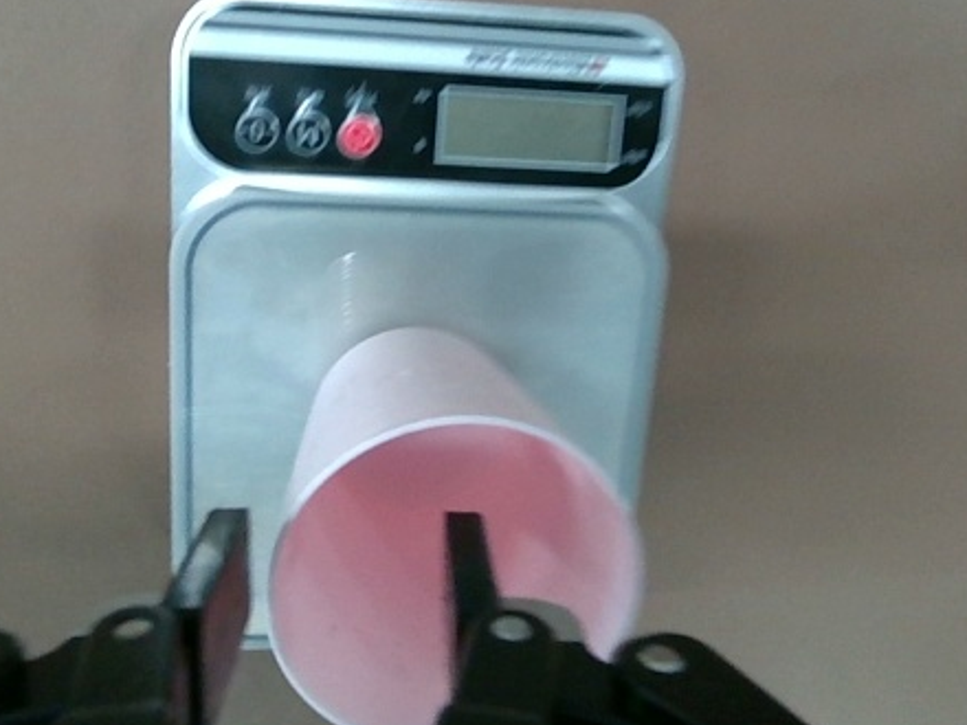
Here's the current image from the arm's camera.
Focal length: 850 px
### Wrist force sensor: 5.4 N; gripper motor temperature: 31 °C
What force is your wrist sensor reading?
5.4 N

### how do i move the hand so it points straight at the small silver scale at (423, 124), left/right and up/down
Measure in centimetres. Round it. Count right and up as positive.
[2, 9]

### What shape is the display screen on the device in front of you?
The display screen is rectangular.

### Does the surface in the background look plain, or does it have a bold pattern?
The background surface looks plain, with no bold pattern.

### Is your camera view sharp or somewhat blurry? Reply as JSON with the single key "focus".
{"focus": "somewhat blurry"}

